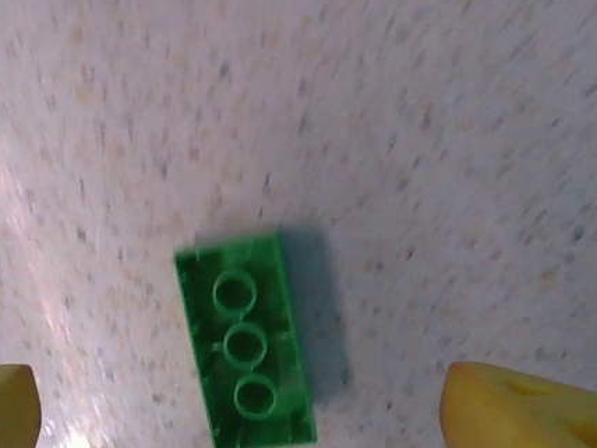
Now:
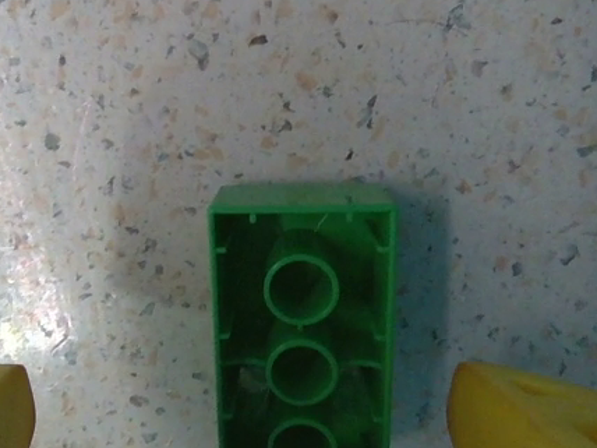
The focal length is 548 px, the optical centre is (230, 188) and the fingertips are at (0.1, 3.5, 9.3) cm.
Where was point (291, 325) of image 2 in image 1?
[236, 320]
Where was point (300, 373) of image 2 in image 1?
[249, 348]
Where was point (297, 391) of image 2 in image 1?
[246, 361]
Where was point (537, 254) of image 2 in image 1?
[390, 255]
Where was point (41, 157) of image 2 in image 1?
[76, 244]
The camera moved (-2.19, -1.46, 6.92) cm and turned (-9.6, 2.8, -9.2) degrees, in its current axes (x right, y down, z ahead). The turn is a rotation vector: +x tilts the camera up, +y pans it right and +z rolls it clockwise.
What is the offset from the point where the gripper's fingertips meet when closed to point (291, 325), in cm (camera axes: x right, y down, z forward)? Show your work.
Same point in image 1: (236, 320)
Lens distortion: small
Without the rotation = (236, 320) rotated by (9.6, -2.8, 9.2) degrees = (196, 223)
Disparity in y = 223 - 325 = -102 px
Pixels from centre = 223 - 188 = 35 px
Depth = (focal length * move down - pixels from centre * move ahead) / disparity = (548 * (-1.46) - 35 * 6.92) / (-102) = (-800.08 - 242.2) / (-102) = -1042.28 / (-102) = 10.2 cm
Right of the camera = (x - centre x) * depth / focal length = (291 - 230) * 10.2 / 548 = 1.1 cm
Down from the camera = (y - centre y) * depth / focal length = (325 - 188) * 10.2 / 548 = 2.5 cm
Offset = (right, down, depth) - fingertips = (1.1, 2.5, 10.2) - (0.1, 3.5, 9.3) = (1.0, -1.0, 0.9) cm
Is that point where the fingertips would close? maybe
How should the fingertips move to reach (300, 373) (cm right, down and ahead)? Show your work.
Same point in image 1: (249, 348)
Lens distortion: small
Without the rotation = (249, 348) rotated by (9.6, -2.8, 9.2) degrees = (204, 251)
Disparity in y = 251 - 373 = -122 px
Pixels from centre = 251 - 188 = 63 px
Depth = (focal length * move down - pixels from centre * move ahead) / disparity = (548 * (-1.46) - 63 * 6.92) / (-122) = (-800.08 - 435.96) / (-122) = -1236.04 / (-122) = 10.1 cm
Right of the camera = (x - centre x) * depth / focal length = (300 - 230) * 10.1 / 548 = 1.3 cm
Down from the camera = (y - centre y) * depth / focal length = (373 - 188) * 10.1 / 548 = 3.4 cm
Offset = (right, down, depth) - fingertips = (1.3, 3.4, 10.1) - (0.1, 3.5, 9.3) = (1.2, -0.1, 0.8) cm
Is that point where the fingertips would close? maybe
